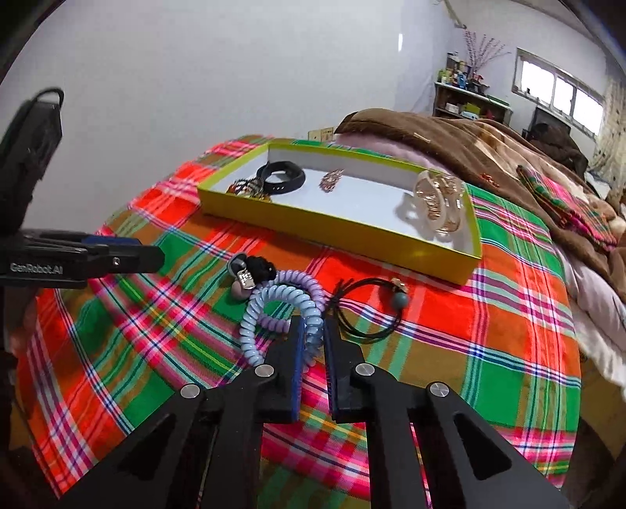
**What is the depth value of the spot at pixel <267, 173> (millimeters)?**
about 298mm

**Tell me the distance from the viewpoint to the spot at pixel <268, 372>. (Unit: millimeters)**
about 77mm

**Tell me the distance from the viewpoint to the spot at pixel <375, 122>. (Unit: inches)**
about 18.6in

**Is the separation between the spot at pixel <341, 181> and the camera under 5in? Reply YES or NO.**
NO

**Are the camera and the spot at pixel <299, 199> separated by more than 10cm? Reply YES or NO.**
YES

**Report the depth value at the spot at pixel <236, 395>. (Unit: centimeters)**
about 6.5cm

